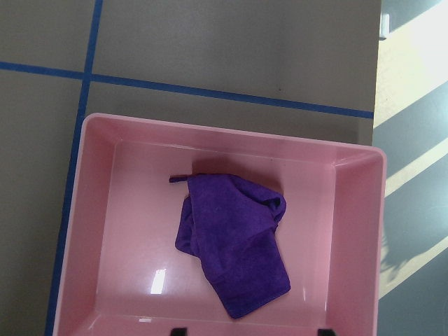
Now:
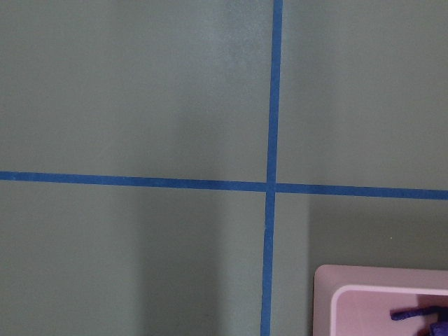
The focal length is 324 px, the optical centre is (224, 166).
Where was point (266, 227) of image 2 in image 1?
[79, 107]
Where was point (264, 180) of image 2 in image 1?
[83, 71]
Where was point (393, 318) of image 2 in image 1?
[169, 181]
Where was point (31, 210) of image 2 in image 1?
out of view
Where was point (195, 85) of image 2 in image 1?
out of view
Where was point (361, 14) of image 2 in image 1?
out of view
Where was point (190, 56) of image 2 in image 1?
out of view
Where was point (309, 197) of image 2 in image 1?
[117, 86]
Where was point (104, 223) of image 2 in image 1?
out of view
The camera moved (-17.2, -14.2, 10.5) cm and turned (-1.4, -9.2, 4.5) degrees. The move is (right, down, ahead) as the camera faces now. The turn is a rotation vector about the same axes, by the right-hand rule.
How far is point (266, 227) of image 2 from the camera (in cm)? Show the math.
Match in image 1: (79, 107)
Lens distortion: small
Without the rotation = (79, 107) rotated by (1.4, 9.2, -4.5) degrees = (133, 111)
Disparity in x = 133 − 266 = -133 px
Pixels from centre = 133 − 224 = -91 px
Depth = (focal length × move right − pixels from centre × move ahead) ÷ disparity = (324 × (-17.2) − (-91) × 10.5) ÷ (-133) = (-5572.8 − (-955.5)) ÷ (-133) = -4617.3 ÷ (-133) = 34.7 cm
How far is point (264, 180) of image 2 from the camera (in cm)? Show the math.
Match in image 1: (83, 71)
Lens distortion: small
Without the rotation = (83, 71) rotated by (1.4, 9.2, -4.5) degrees = (134, 77)
Disparity in x = 134 − 264 = -130 px
Pixels from centre = 134 − 224 = -90 px
Depth = (focal length × move right − pixels from centre × move ahead) ÷ disparity = (324 × (-17.2) − (-90) × 10.5) ÷ (-130) = (-5572.8 − (-945)) ÷ (-130) = -4627.8 ÷ (-130) = 35.6 cm
